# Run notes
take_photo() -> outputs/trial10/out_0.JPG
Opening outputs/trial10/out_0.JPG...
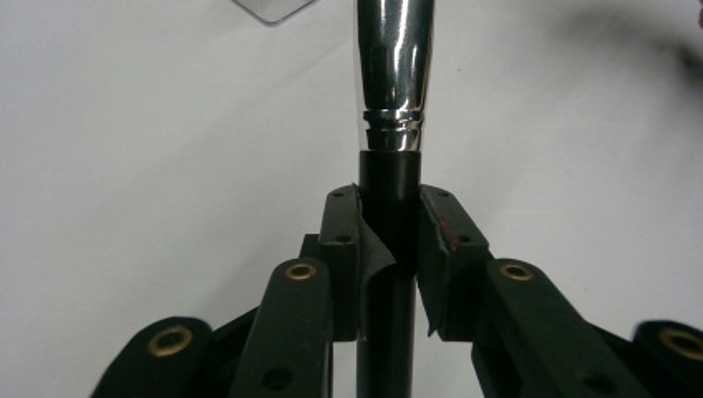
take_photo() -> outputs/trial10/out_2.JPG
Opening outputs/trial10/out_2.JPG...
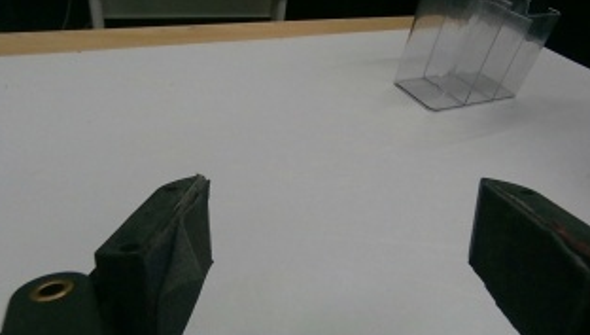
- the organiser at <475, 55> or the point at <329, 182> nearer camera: the point at <329, 182>
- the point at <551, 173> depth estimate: 32.5 cm
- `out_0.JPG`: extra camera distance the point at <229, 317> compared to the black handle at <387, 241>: 8.0 cm
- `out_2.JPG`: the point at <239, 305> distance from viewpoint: 19.0 cm
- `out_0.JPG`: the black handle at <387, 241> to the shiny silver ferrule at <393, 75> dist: 3.8 cm
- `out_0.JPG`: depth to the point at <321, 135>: 21.8 cm
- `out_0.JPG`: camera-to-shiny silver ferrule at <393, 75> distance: 7.8 cm
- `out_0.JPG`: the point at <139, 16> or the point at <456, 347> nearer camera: the point at <456, 347>
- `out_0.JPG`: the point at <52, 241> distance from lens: 17.2 cm
